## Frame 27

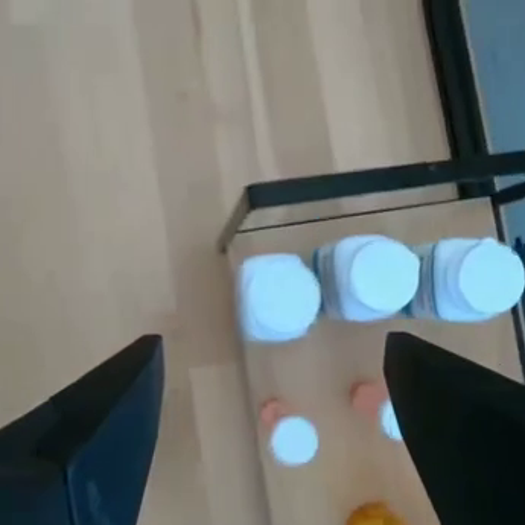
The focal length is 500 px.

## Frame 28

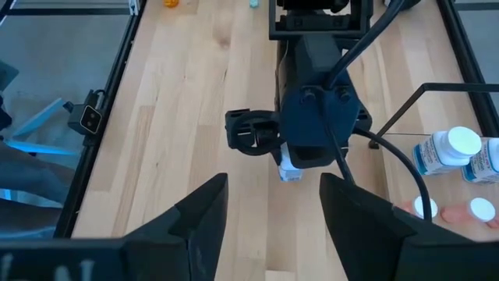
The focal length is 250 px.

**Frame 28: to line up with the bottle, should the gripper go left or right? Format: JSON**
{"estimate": "right"}

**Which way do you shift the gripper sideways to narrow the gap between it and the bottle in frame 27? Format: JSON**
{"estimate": "right"}

